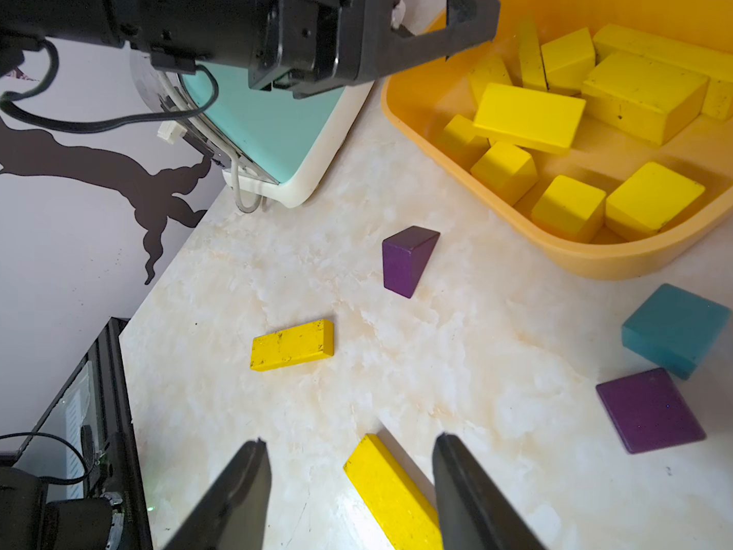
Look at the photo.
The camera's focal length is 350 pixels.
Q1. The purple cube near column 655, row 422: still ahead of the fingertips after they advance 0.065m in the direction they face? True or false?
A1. false

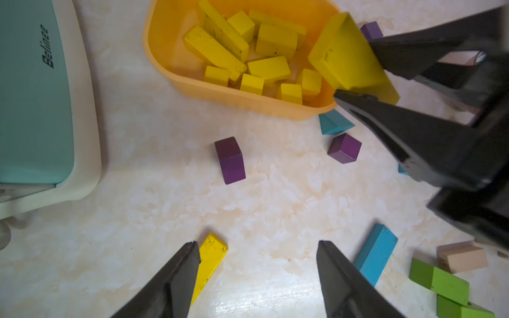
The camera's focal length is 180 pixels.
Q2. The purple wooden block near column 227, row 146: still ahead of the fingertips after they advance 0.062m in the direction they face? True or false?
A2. true

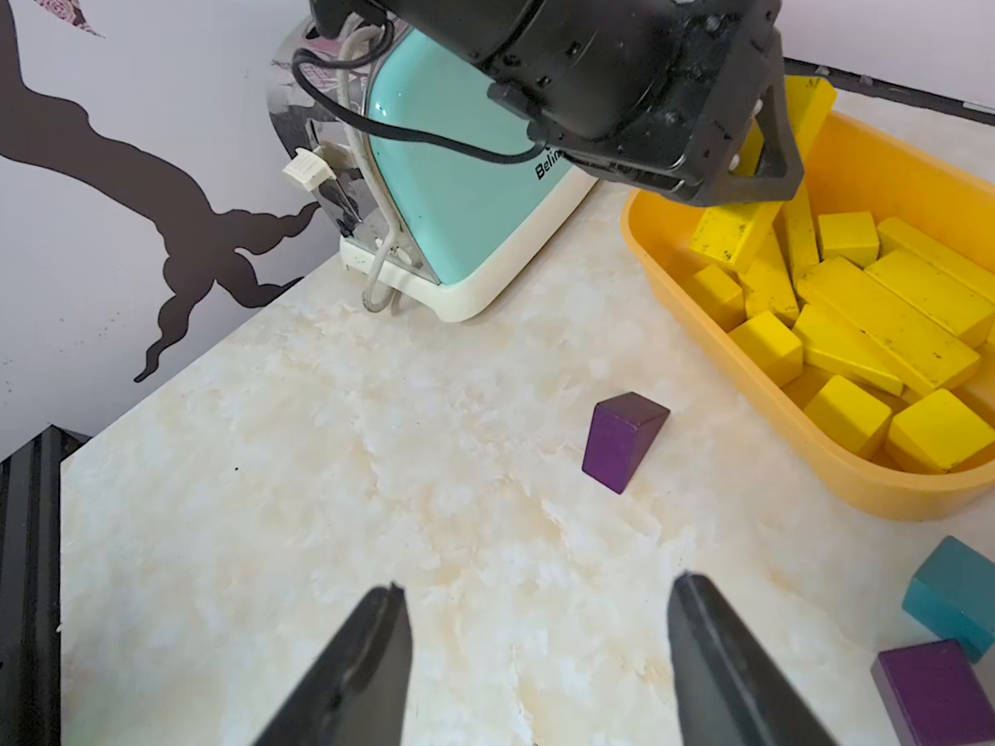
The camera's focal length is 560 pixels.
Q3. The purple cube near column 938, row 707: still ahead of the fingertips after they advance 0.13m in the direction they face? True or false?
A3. false

